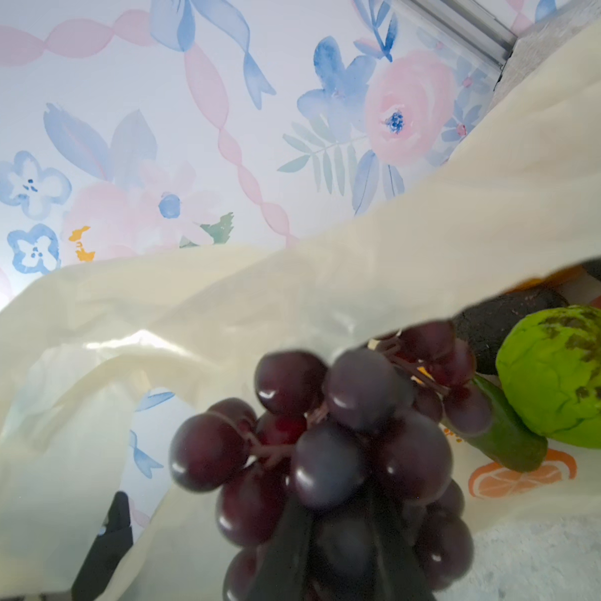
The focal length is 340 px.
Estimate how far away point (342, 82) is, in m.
0.46
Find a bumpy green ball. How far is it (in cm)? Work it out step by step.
Position in the image: (575, 370)
Edges: (571, 306), (579, 445)
Size in pixels = √((579 - 571)² + (445 - 306)²) = 139 px
True size ≈ 6.7 cm
Depth = focal length · true size / size in pixels = 340 · 6.7 / 139 = 16.4 cm
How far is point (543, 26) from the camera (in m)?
0.39
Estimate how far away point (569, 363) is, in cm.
16.1
